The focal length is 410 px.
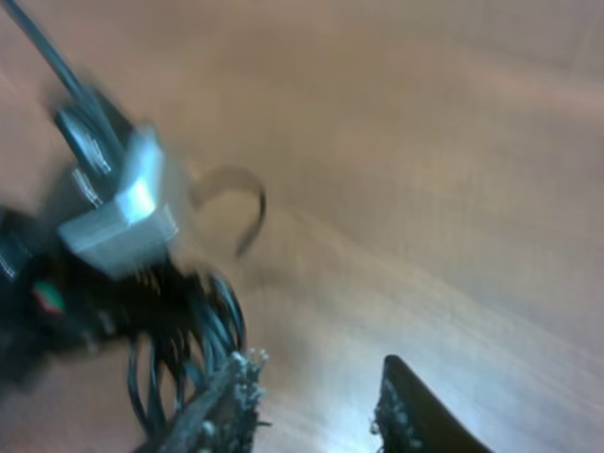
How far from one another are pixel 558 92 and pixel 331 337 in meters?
0.427

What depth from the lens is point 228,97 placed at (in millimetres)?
577

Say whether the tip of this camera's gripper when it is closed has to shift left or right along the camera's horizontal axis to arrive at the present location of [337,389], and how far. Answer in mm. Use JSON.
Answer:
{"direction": "right", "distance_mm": 26}

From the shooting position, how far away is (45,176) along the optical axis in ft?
1.762

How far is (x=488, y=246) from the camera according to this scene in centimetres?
40.0

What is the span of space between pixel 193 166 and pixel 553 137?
17.09 inches

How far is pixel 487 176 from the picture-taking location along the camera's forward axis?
446 mm

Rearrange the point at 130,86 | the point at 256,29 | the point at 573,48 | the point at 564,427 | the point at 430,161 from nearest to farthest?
1. the point at 564,427
2. the point at 430,161
3. the point at 573,48
4. the point at 130,86
5. the point at 256,29

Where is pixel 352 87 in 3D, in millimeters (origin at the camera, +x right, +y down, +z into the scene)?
(70, -191, 556)

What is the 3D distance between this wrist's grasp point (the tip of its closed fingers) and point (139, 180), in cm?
9.5

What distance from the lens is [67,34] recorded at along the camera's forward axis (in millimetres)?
732

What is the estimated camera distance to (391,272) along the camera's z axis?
399mm

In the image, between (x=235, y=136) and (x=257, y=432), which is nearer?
(x=257, y=432)

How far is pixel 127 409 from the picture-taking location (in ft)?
1.189

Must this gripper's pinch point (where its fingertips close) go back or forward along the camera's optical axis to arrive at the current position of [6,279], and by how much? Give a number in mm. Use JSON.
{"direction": "forward", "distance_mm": 79}

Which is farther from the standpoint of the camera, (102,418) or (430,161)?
(430,161)

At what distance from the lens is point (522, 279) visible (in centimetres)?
37.6

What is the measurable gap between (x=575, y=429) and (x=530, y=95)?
1.292 feet

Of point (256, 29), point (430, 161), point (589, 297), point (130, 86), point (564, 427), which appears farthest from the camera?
point (256, 29)

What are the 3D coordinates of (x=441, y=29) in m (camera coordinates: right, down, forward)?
(0.208, -0.295, 0.597)

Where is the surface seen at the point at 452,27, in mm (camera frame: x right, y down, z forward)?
(221, -293, 583)

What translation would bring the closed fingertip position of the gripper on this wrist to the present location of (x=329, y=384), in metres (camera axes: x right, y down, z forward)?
(0.019, 0.101, 0.255)

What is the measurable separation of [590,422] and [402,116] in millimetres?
373

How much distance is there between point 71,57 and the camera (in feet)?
2.258

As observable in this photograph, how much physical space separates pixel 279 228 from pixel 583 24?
450 mm

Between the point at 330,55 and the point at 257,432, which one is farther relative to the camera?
the point at 330,55

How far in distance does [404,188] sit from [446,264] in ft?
0.335
